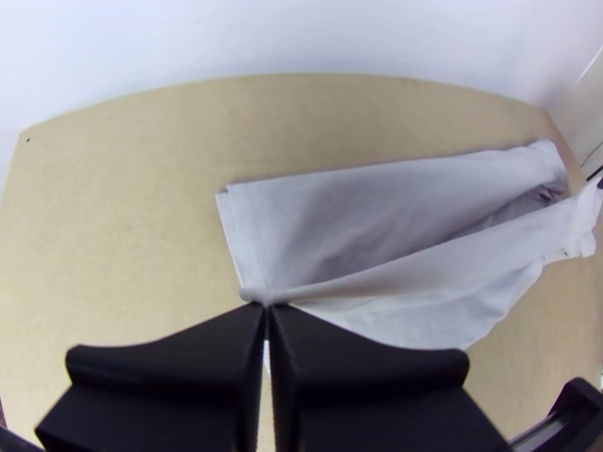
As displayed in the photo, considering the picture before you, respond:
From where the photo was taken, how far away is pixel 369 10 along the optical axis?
0.964 ft

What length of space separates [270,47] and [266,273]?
0.279 m

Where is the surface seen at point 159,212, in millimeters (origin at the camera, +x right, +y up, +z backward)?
(-129, 13, -242)

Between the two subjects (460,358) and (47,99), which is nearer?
(460,358)

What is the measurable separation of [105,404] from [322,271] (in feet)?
0.666

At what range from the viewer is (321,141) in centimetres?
31.2

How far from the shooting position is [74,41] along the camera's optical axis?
192 mm

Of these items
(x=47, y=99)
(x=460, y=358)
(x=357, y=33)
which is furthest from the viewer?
(x=357, y=33)

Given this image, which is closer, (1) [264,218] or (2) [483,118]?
(1) [264,218]

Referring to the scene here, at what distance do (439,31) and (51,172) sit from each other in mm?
573

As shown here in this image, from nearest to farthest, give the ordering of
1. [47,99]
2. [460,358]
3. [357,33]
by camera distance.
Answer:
1. [460,358]
2. [47,99]
3. [357,33]

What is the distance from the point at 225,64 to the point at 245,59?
2.7 cm

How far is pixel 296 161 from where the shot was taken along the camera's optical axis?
0.963 ft

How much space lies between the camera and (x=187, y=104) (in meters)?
0.300

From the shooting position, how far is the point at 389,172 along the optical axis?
0.937 ft

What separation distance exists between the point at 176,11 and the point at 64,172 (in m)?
0.216

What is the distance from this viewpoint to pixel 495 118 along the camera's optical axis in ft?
1.463

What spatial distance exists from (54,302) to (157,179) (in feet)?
0.527

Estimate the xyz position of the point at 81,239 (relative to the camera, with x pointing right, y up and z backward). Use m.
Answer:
(-0.205, -0.013, -0.215)

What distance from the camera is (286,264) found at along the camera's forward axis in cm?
24.1

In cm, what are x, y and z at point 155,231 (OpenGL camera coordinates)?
(-12.9, -0.5, -23.5)

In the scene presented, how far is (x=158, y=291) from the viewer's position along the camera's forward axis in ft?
0.706

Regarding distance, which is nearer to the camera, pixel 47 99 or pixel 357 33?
pixel 47 99
